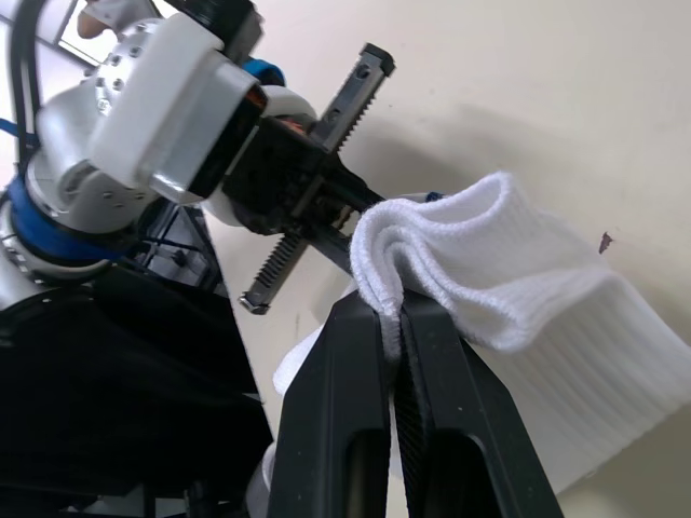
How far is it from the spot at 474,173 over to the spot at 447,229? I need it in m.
0.108 m.
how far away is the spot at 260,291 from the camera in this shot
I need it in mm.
190 mm.
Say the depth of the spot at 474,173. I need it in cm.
18.8 cm.
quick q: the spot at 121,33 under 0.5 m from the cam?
Yes.
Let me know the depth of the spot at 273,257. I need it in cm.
18.9 cm.
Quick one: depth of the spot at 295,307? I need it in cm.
25.3 cm.
